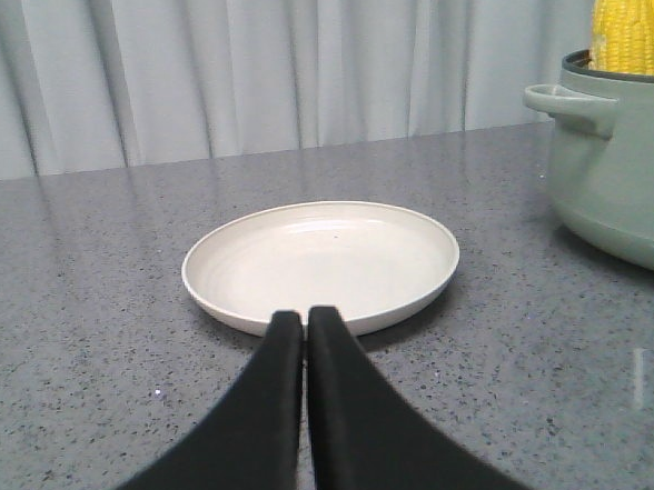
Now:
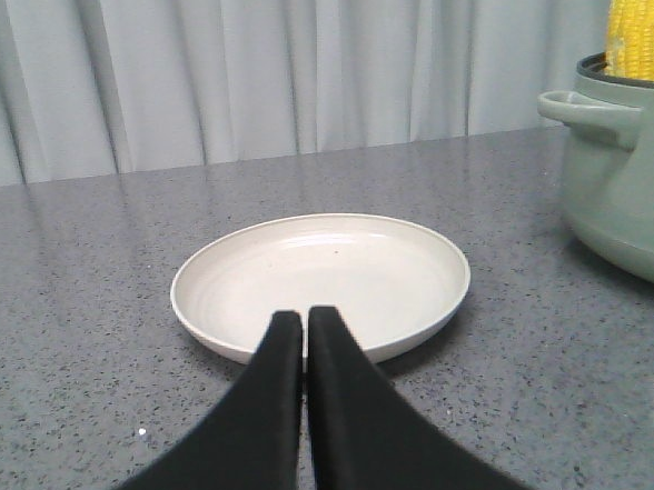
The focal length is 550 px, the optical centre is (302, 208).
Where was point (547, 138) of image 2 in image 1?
[541, 133]
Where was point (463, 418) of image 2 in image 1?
[449, 379]
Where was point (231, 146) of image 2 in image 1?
[236, 140]
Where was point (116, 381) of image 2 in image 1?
[132, 350]
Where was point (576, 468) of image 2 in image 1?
[549, 420]
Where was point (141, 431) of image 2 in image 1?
[157, 392]
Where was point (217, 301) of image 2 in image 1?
[224, 280]
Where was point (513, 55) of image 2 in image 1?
[508, 52]
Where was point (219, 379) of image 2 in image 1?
[228, 348]
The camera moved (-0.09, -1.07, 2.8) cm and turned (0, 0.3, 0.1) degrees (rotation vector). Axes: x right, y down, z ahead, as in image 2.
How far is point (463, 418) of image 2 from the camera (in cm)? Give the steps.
In image 1: (449, 379)
Lens distortion: small
With the camera's turn undone = (449, 379) rotated by (0, -0.3, -0.1) degrees = (446, 379)
Shift in y = 379 − 418 = -39 px
Pixels from centre = 379 − 208 = 171 px
Depth = (focal length × move down − pixels from centre × move ahead) ÷ shift = (550 × (-1.07) − 171 × 2.8) ÷ (-39) = (-588.5 − 478.8) ÷ (-39) = -1067.3 ÷ (-39) = 27.4 cm
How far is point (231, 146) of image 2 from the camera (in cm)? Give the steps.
In image 1: (236, 140)
Lens distortion: small
With the camera's turn undone = (236, 140) rotated by (0, -0.3, -0.1) degrees = (233, 140)
Shift in y = 140 − 146 = -6 px, too small to triangulate
Depth by eye ≈ 76.6 cm
